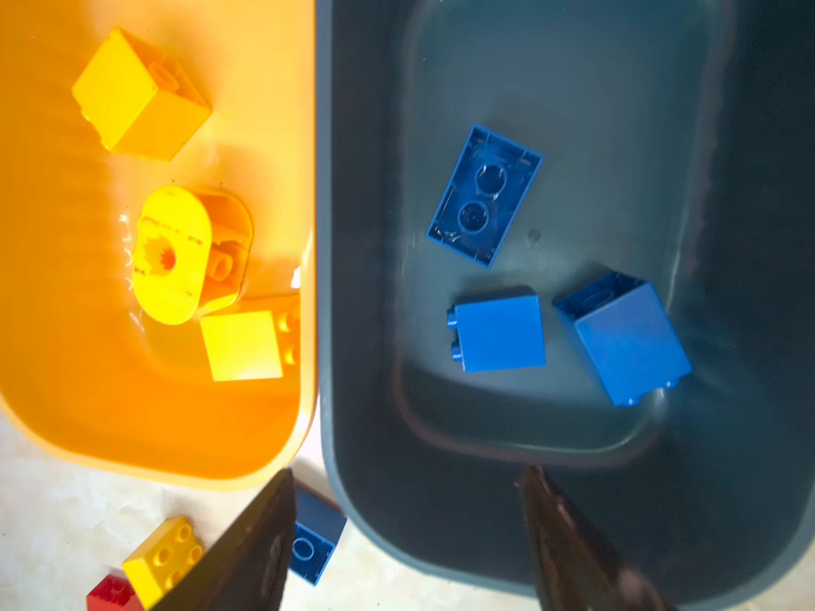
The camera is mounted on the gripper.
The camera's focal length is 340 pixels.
Operator: To approach the yellow brick located at x=144, y=107, should a gripper at the image's centre head left or right in the picture?
Robot: left
Operator: Tap the yellow brick located at x=144, y=107 on its right side, camera view. Does the yellow brick located at x=144, y=107 end up closer or farther, relative to the blue brick located at x=497, y=325?
Robot: farther
